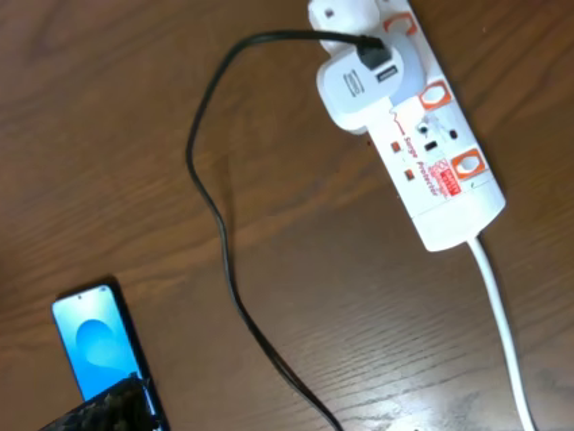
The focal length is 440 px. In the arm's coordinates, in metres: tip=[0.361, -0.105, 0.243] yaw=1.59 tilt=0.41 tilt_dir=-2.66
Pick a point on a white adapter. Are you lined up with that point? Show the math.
White adapter: at (389, 99)
Going straight down, the gripper lands at: (418, 267)
Offset right in the image ~ -0.016 m
Offset up in the image ~ 0.114 m
Image right, in the arm's axes = (cos(yaw), sin(yaw)) = (cos(1.59), sin(1.59)) = (-0.019, 1.000)
Image up, in the arm's axes = (-sin(yaw), cos(yaw)) = (-1.000, -0.019)
Move = offset right * image right + offset up * image up = -0.016 * (-0.019, 1.000) + 0.114 * (-1.000, -0.019) = (-0.114, -0.018) m
Goal = tip + move = (0.361, -0.105) + (-0.114, -0.018) = (0.247, -0.123) m
Distance to move = sqrt((-0.114)**2 + (-0.018)**2) = 0.115 m
Lined up (within 0.02 m)? 0.115 >= 0.02, so no
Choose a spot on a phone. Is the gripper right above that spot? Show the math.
Phone: at (89, 310)
Going straight down, the gripper lands at: (418, 267)
Offset right in the image ~ -0.295 m
Offset up in the image ~ -0.048 m
Image right, in the arm's axes = (cos(yaw), sin(yaw)) = (cos(1.59), sin(1.59)) = (-0.019, 1.000)
Image up, in the arm's axes = (-sin(yaw), cos(yaw)) = (-1.000, -0.019)
Move = offset right * image right + offset up * image up = -0.295 * (-0.019, 1.000) + (-0.048) * (-1.000, -0.019) = (0.054, -0.294) m
Goal = tip + move = (0.361, -0.105) + (0.054, -0.294) = (0.415, -0.399) m
Distance to move = sqrt(0.054**2 + (-0.294)**2) = 0.299 m
Lined up (within 0.02 m)? 0.299 >= 0.02, so no
